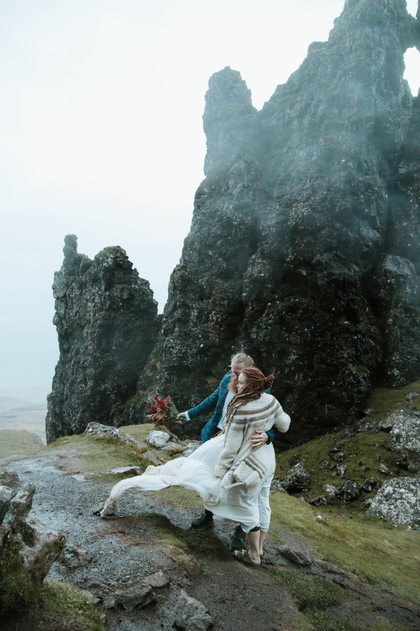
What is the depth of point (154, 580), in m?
4.672
